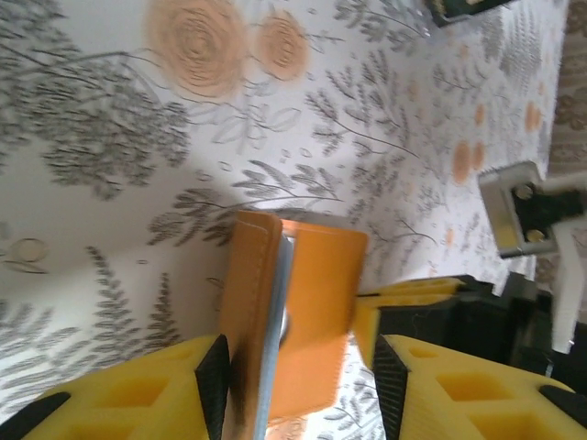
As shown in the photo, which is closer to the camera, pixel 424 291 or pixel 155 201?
pixel 155 201

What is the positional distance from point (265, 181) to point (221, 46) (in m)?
0.058

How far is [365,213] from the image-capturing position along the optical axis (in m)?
0.223

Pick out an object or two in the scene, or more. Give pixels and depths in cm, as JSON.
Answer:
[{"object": "thin grey strip", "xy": [276, 321], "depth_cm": 9.8}]

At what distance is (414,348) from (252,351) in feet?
0.136

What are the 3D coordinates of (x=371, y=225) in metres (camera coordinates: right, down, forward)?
(0.048, 0.003, 0.229)

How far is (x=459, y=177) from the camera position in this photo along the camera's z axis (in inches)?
12.61

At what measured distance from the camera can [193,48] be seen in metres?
0.131

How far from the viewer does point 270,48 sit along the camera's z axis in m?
0.155

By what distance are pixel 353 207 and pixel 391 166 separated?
0.152 ft

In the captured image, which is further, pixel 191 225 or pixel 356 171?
pixel 356 171

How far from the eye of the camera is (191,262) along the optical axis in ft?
0.466

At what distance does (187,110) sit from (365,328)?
0.454 feet

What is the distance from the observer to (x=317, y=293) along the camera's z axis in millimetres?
183

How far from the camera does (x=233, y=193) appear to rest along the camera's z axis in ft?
0.499

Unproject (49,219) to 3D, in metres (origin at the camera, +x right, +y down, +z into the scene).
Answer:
(-0.074, 0.000, 0.106)

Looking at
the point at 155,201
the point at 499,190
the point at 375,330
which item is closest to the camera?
the point at 155,201

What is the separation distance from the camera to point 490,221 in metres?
0.156
